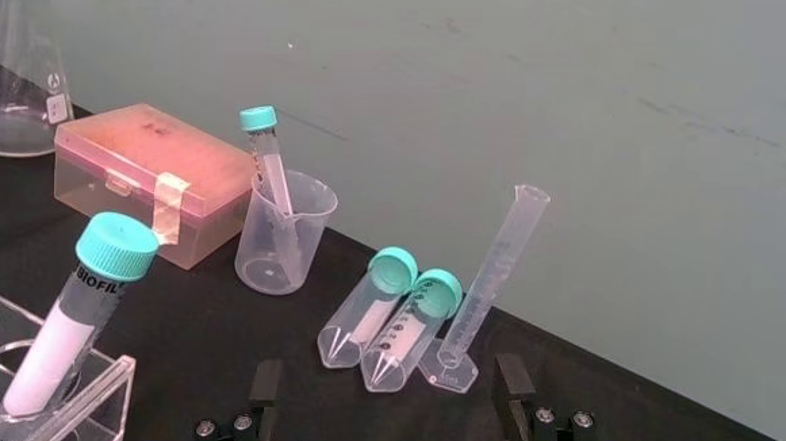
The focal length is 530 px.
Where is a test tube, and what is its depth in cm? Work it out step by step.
Position in the image: (357, 321)
Edges: (348, 296), (384, 322)
Size in the image = √((384 - 348)² + (322 - 296)²) = 44 px
True size ≈ 3.1 cm
Depth = focal length · true size / size in the image = 530 · 3.1 / 44 = 37.3 cm
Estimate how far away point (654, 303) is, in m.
0.660
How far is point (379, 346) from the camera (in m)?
0.332
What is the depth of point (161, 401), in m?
0.275
